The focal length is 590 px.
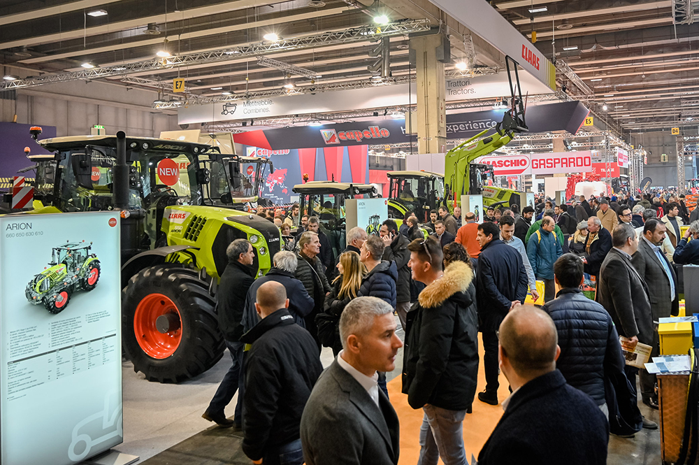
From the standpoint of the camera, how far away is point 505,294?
5051 mm

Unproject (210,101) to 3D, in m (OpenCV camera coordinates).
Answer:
(-5.49, -5.15, 23.06)

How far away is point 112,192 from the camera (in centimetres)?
641

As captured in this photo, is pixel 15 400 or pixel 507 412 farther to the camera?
pixel 15 400

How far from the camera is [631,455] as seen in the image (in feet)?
13.6

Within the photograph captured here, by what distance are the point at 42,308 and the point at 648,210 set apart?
26.8 ft

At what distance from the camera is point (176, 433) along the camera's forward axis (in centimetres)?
468

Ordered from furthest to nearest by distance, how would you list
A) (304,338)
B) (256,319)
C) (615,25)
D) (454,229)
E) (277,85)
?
(277,85), (615,25), (454,229), (256,319), (304,338)

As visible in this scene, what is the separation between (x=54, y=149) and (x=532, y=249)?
243 inches

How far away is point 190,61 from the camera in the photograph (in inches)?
627

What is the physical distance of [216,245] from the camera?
253 inches

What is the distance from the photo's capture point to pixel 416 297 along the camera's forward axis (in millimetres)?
8742

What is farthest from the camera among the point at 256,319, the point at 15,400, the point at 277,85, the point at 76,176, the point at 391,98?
the point at 277,85

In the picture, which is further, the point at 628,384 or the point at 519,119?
the point at 519,119

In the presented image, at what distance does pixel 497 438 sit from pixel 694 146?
51210mm

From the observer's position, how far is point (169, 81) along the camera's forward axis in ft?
74.7

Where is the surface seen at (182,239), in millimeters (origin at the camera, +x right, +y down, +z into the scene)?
(-1850, 78, 6496)

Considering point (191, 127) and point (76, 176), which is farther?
point (191, 127)

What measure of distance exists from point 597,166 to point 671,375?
2651 centimetres

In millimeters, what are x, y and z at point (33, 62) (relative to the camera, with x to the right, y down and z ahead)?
(-11001, -5907, 20359)

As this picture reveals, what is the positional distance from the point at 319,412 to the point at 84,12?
15486mm

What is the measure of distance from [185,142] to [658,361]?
5.24 m

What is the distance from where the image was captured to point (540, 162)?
76.8ft
